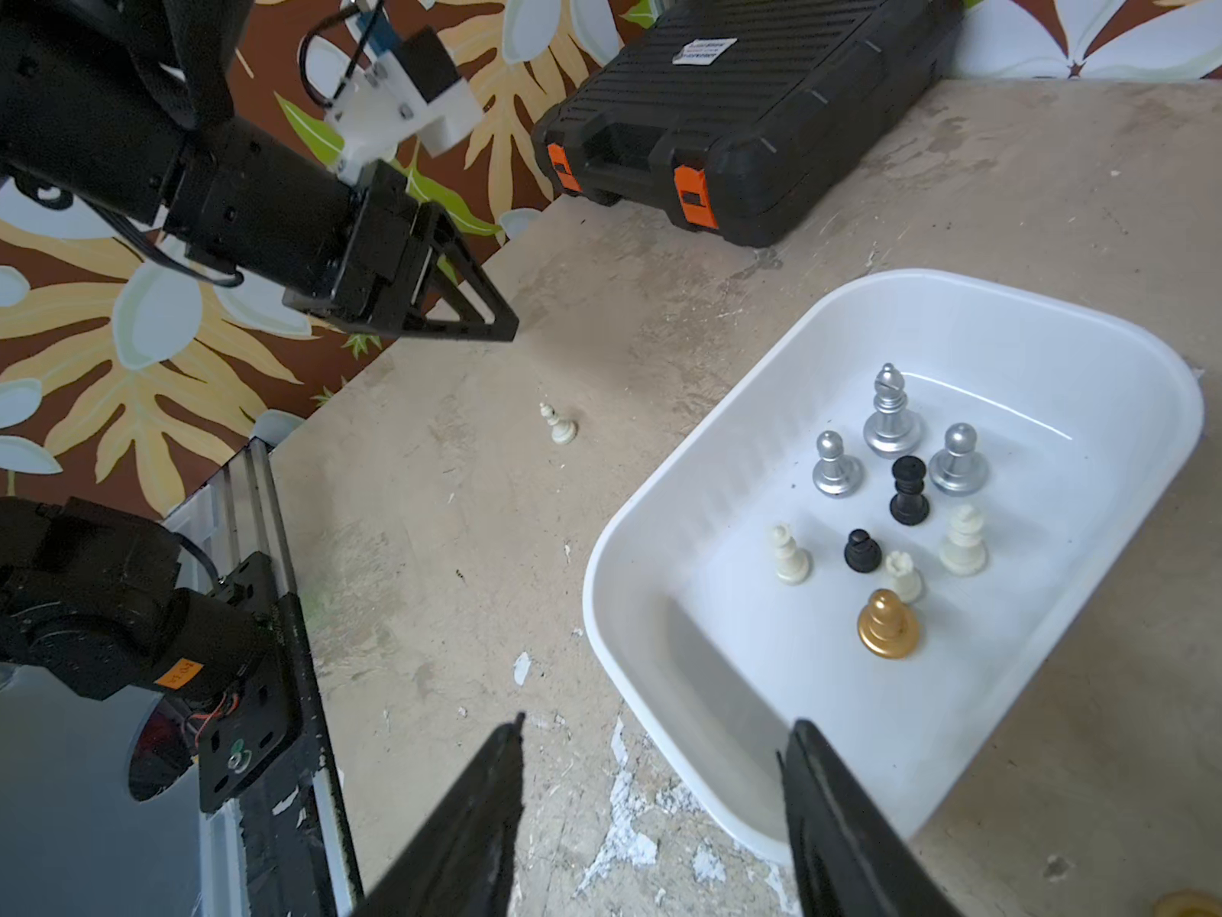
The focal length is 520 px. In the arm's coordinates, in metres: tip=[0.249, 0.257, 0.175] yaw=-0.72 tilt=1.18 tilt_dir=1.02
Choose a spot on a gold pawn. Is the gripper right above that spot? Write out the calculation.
Gold pawn: pixel (890, 632)
Going straight down, the gripper lands at: (765, 821)
Gap right in the picture ~ 0.055 m
Gap up in the picture ~ 0.068 m
Picture right, in the arm's axes = (cos(yaw), sin(yaw)) = (cos(-0.72), sin(-0.72)) = (0.752, -0.659)
Picture up, in the arm's axes = (-sin(yaw), cos(yaw)) = (0.659, 0.752)
Move = gap right * picture right + gap up * picture up = 0.055 * (0.752, -0.659) + 0.068 * (0.659, 0.752) = (0.086, 0.015) m
New position = tip + move = (0.249, 0.257) + (0.086, 0.015) = (0.335, 0.272) m
Length of the move = sqrt(0.086**2 + 0.015**2) = 0.087 m
Lined up (within 0.02 m)? 0.087 >= 0.02, so no
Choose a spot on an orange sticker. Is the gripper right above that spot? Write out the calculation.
Orange sticker: pixel (187, 666)
Going straight down, the gripper lands at: (765, 821)
Gap right in the picture ~ -0.386 m
Gap up in the picture ~ 0.093 m
Picture right, in the arm's axes = (cos(yaw), sin(yaw)) = (cos(-0.72), sin(-0.72)) = (0.752, -0.659)
Picture up, in the arm's axes = (-sin(yaw), cos(yaw)) = (0.659, 0.752)
Move = gap right * picture right + gap up * picture up = -0.386 * (0.752, -0.659) + 0.093 * (0.659, 0.752) = (-0.229, 0.324) m
New position = tip + move = (0.249, 0.257) + (-0.229, 0.324) = (0.020, 0.581) m
Length of the move = sqrt((-0.229)**2 + 0.324**2) = 0.397 m
Lined up (within 0.02 m)? 0.397 >= 0.02, so no
